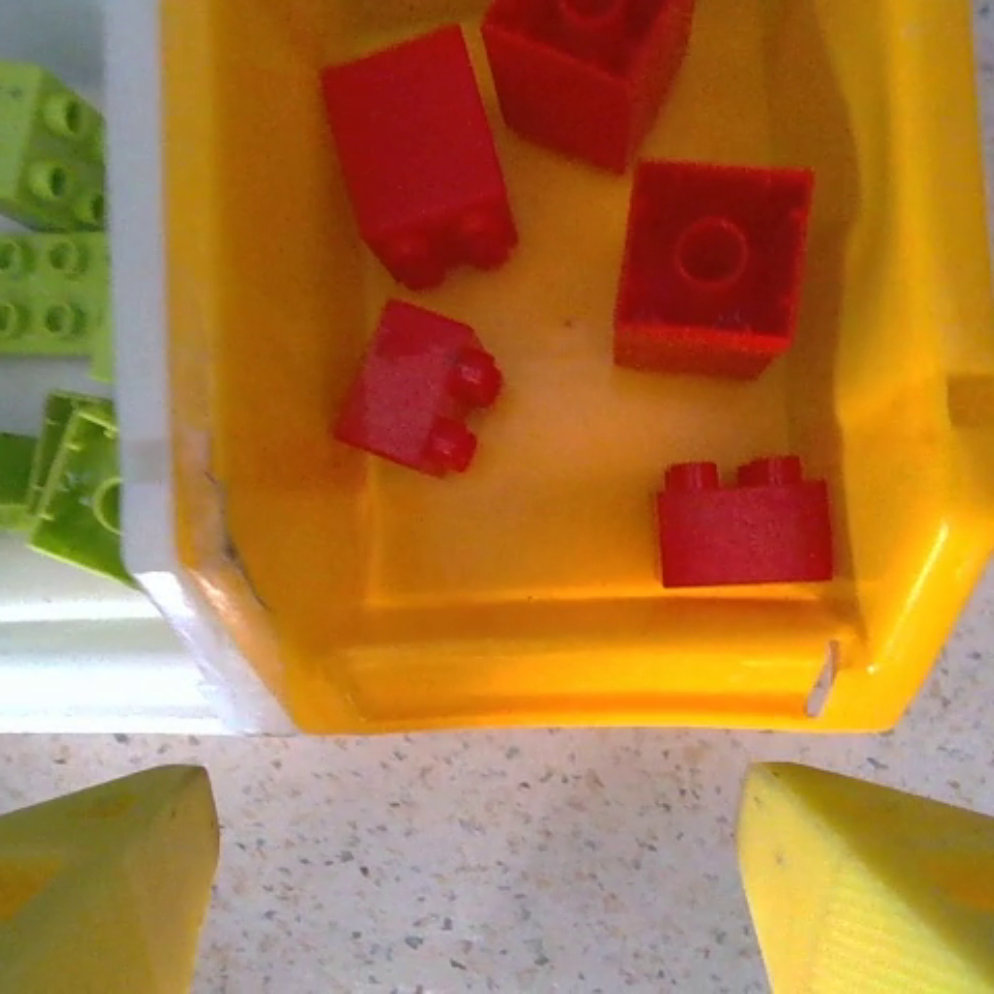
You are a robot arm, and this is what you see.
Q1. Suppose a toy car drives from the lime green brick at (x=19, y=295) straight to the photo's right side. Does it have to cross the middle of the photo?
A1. yes

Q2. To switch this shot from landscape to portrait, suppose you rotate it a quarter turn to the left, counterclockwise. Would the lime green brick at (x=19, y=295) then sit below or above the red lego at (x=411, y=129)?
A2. below

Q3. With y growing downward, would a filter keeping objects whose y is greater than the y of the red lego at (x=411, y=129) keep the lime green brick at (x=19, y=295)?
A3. yes

